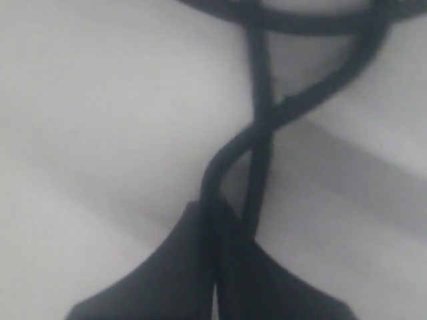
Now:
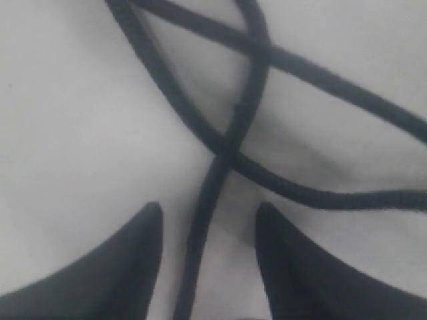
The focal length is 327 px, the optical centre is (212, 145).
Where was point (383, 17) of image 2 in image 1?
out of view
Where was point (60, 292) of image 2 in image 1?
on the gripper
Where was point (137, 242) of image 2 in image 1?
on the gripper
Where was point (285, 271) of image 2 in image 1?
on the gripper
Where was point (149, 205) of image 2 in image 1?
on the gripper
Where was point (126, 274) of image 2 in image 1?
on the gripper
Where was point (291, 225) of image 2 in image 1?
on the gripper
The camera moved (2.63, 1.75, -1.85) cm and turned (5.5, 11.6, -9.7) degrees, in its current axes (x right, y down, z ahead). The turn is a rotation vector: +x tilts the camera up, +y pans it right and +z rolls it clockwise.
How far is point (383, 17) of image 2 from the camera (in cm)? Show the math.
Same point in image 1: out of view, so can't triangulate
Depth ≈ 11.3 cm
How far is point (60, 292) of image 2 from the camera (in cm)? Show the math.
Same point in image 1: it moves with the camera, so can't triangulate
Depth ≈ 6.1 cm
